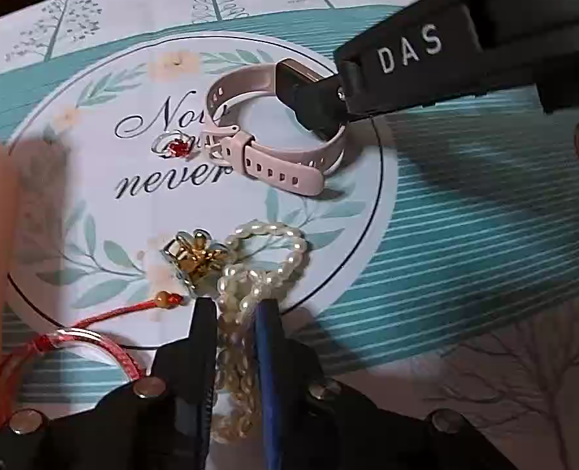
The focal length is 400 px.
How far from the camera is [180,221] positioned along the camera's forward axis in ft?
0.51

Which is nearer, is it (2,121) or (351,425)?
(351,425)

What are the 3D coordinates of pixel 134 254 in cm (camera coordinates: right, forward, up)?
(-6.0, 14.7, -0.8)

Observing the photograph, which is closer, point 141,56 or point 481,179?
point 481,179

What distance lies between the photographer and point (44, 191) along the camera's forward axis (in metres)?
0.16

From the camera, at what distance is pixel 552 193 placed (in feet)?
0.55

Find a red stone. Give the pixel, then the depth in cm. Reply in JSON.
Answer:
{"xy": [176, 147], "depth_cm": 16.7}

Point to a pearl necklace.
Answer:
(264, 264)

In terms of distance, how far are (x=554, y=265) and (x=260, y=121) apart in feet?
0.50

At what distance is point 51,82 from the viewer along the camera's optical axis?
21.0cm

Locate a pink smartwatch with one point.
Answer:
(269, 134)

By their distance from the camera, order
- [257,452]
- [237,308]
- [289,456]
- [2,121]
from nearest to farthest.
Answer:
1. [289,456]
2. [257,452]
3. [237,308]
4. [2,121]

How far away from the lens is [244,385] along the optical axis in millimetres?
119

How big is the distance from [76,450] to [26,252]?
11.5 centimetres

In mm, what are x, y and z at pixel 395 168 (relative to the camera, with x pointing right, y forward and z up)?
(47, 172, 29)

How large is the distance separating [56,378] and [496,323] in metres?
0.16

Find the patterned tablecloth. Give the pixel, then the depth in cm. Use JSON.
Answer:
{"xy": [457, 187], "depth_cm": 16.7}

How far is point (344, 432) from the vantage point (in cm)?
7.0

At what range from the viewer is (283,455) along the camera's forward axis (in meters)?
0.07

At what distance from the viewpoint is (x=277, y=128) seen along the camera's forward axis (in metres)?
0.18

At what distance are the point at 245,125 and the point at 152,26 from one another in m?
0.13
